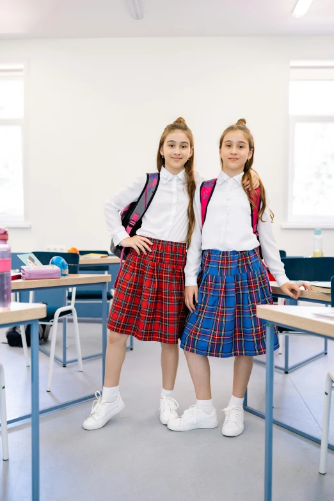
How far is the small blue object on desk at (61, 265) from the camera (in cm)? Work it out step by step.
Edge pixels: (51, 258), (68, 275)
Real size: about 12.2 cm
Size in the image = sqrt((68 - 51)^2 + (275 - 258)^2) = 24 px
Focal length: about 410 px
Distance = focal length * real size / size in the image = 410 * 12.2 / 24 = 208.4 cm
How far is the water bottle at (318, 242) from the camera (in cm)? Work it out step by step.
Edge pixels: (318, 228), (318, 257)
Real size: about 28.7 cm
Size in the image = 257 - 228 = 29 px
Distance = focal length * real size / size in the image = 410 * 28.7 / 29 = 405.8 cm
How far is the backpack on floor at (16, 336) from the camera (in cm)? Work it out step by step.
Edge pixels: (6, 336), (49, 334)
Real size: about 35.1 cm
Size in the image = sqrt((49 - 6)^2 + (336 - 334)^2) = 43 px
Distance = focal length * real size / size in the image = 410 * 35.1 / 43 = 334.7 cm
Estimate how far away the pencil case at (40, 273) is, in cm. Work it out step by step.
Edge pixels: (21, 273), (60, 271)
Real size: about 18.3 cm
Size in the image = sqrt((60 - 21)^2 + (273 - 271)^2) = 39 px
Distance = focal length * real size / size in the image = 410 * 18.3 / 39 = 192.4 cm
